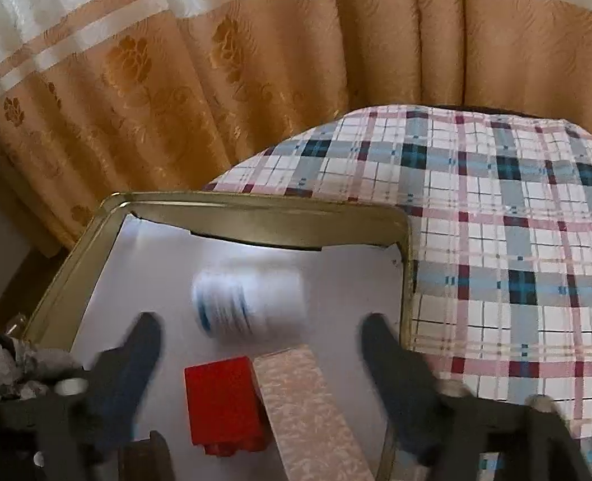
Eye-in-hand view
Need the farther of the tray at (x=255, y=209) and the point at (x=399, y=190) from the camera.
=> The point at (x=399, y=190) is the more distant one.
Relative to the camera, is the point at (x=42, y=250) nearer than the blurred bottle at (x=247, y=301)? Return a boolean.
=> false
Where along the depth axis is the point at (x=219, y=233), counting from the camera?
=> Somewhere near 22.7 cm.
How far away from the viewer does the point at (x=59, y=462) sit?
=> About 4.7 cm.
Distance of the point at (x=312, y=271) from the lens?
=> It's roughly 20.9 cm from the lens.
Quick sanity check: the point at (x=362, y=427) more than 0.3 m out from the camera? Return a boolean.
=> false
